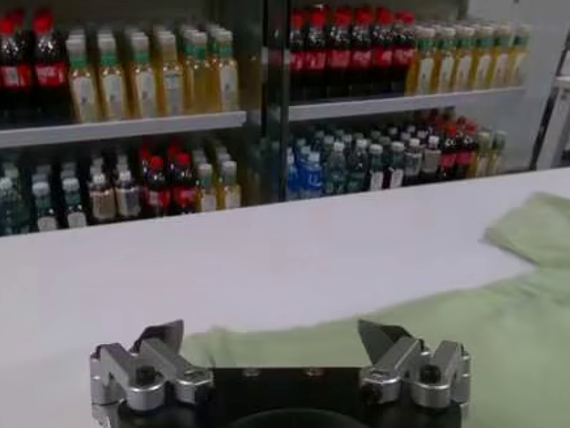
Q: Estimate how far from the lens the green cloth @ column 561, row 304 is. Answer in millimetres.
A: It's 376 millimetres away.
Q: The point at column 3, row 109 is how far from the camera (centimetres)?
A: It's about 95.2 centimetres away.
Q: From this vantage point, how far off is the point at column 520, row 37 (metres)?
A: Close to 1.456 metres.
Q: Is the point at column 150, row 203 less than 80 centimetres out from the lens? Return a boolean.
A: False
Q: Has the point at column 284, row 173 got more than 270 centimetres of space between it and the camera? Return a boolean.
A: False
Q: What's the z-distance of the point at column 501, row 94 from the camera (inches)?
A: Approximately 58.5 inches.
